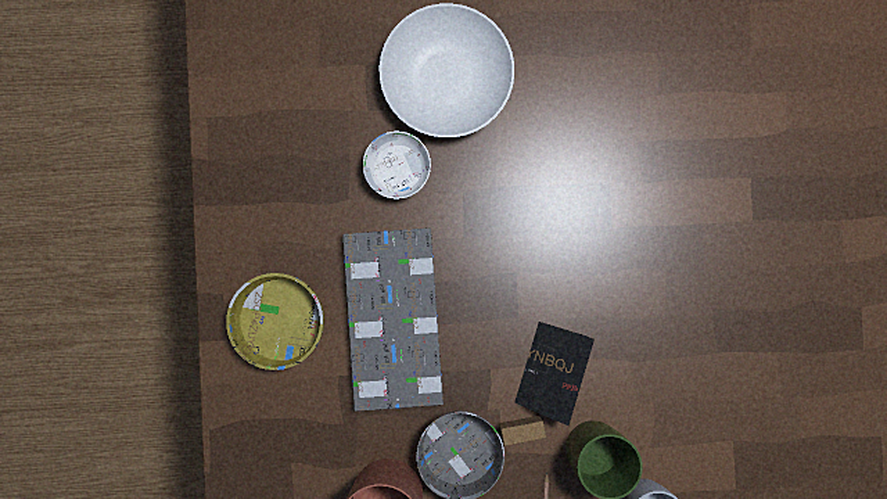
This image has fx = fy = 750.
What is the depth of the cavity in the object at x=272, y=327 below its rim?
3.6 centimeters

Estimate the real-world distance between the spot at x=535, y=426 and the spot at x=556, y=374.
6.8 centimeters

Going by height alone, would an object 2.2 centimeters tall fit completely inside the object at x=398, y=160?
yep

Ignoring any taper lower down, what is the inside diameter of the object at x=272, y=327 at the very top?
11.2 centimeters

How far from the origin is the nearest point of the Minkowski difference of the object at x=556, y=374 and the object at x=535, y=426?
0.6 centimeters

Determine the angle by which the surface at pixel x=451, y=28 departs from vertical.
49°

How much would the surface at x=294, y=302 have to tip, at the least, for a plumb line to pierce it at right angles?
0°

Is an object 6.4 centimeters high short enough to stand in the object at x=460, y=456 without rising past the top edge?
nope

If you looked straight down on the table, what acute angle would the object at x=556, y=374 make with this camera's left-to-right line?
73°

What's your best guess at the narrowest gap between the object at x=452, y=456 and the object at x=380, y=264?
1.1 centimeters

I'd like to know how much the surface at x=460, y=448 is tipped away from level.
0°

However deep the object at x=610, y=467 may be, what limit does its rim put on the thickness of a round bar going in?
7.0 centimeters

